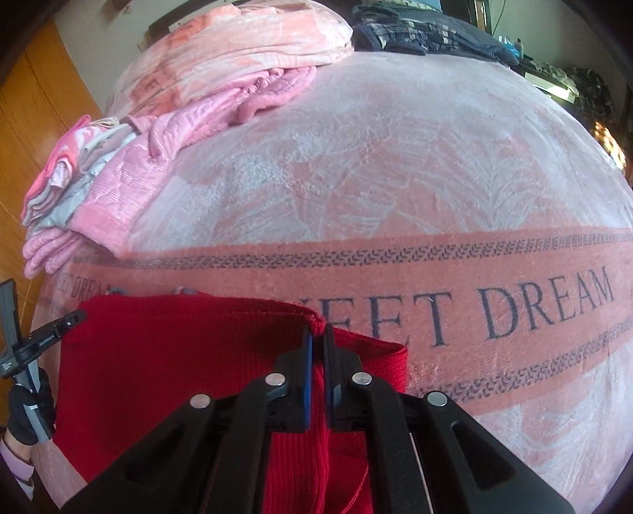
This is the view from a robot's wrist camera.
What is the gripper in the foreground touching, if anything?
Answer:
A red knitted cloth item
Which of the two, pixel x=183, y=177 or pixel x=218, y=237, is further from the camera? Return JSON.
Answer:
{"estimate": "pixel x=183, y=177"}
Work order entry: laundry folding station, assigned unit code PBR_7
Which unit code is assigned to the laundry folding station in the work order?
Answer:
The assigned unit code is PBR_7.
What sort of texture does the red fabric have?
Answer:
The red fabric has a ribbed, knitted texture.
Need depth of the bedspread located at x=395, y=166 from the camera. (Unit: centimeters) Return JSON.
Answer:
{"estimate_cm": 24.1}
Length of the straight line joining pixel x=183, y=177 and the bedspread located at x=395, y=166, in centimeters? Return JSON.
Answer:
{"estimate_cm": 31.1}
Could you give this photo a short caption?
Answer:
Robot gripper handling laundry on a bed
